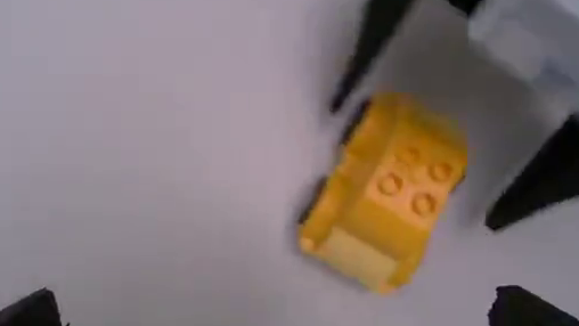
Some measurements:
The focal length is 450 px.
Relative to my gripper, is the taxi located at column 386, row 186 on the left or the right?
Right, judging by the image.
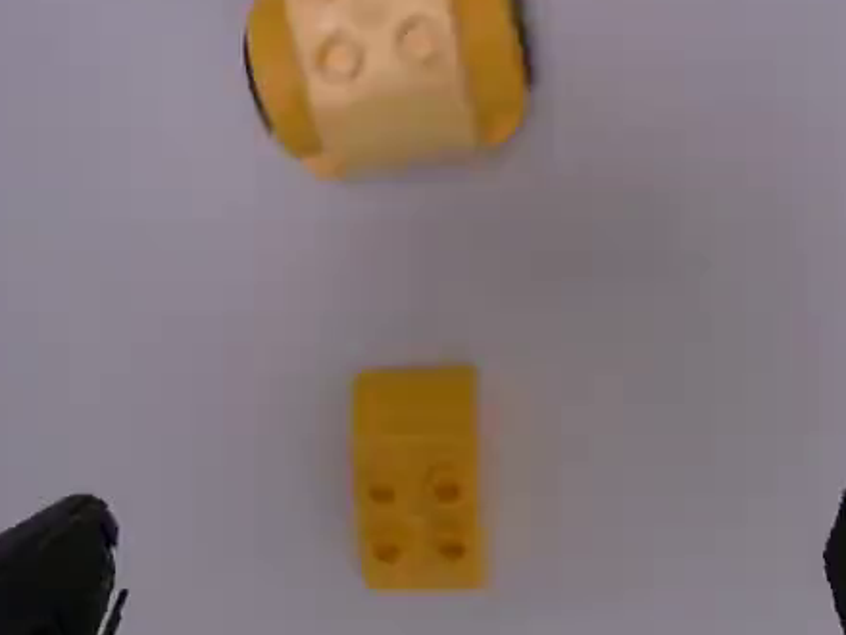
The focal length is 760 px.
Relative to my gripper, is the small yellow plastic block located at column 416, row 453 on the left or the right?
Left, judging by the image.
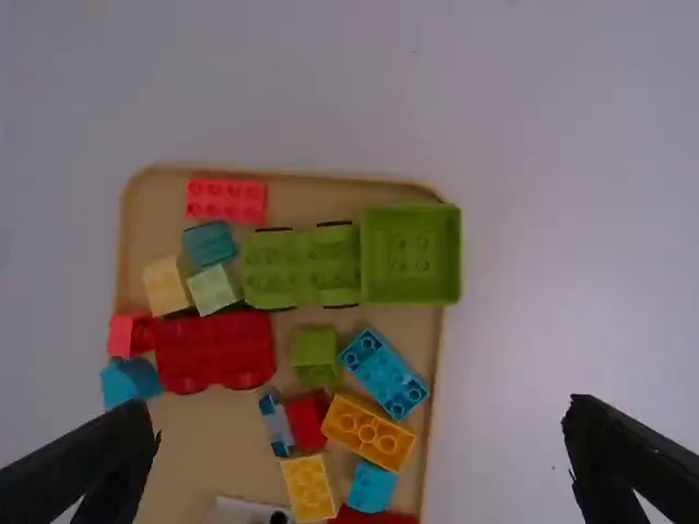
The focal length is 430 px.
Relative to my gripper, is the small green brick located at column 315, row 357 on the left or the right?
Left, judging by the image.
